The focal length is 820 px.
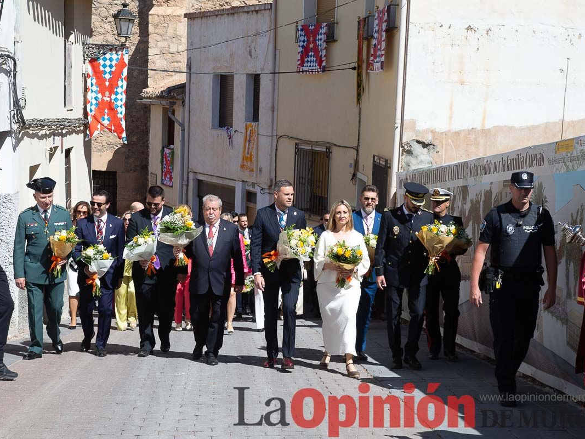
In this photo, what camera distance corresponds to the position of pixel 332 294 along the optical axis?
8.56 m

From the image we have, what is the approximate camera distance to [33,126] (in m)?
14.1

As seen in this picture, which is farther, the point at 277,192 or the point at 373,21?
the point at 373,21

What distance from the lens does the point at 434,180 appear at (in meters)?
11.5

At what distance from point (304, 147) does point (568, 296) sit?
48.2 feet

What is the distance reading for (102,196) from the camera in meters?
10.4

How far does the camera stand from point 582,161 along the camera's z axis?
703 centimetres

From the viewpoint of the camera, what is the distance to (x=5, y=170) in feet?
41.1

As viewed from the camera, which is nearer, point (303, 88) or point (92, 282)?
point (92, 282)

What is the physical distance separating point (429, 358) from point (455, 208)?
7.04ft

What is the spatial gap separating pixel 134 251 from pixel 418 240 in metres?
3.20

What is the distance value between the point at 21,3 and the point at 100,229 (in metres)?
5.27

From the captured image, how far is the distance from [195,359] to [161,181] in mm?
23660

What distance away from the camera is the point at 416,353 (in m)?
8.90

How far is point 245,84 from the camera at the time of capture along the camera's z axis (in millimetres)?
25311

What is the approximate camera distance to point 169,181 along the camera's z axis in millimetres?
31558

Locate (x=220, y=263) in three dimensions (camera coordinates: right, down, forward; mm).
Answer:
(-792, 486, 9007)

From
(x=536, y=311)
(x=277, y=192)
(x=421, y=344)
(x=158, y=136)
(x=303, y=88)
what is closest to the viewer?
(x=536, y=311)

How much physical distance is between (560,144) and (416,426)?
2.96 meters

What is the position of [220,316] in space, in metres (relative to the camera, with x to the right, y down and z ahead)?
(-0.79, 1.07, 9.04)

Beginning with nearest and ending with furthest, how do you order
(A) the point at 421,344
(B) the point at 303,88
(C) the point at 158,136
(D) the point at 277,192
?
1. (D) the point at 277,192
2. (A) the point at 421,344
3. (B) the point at 303,88
4. (C) the point at 158,136

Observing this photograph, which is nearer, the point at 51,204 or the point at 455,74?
the point at 51,204

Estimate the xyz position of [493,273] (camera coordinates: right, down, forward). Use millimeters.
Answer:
(1740, 463, 7088)
